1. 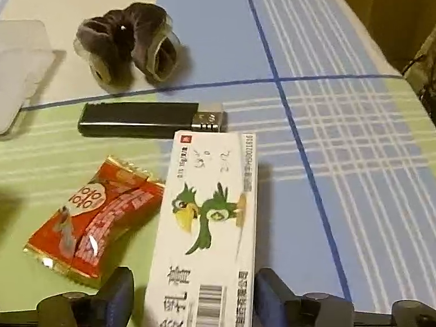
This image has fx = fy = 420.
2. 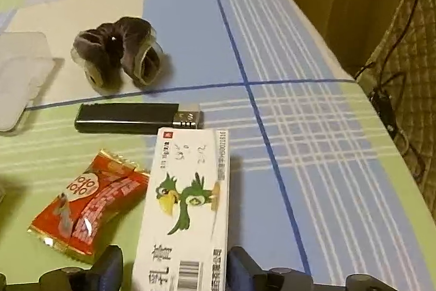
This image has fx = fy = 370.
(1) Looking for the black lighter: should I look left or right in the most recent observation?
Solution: left
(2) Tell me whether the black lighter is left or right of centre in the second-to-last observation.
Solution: left
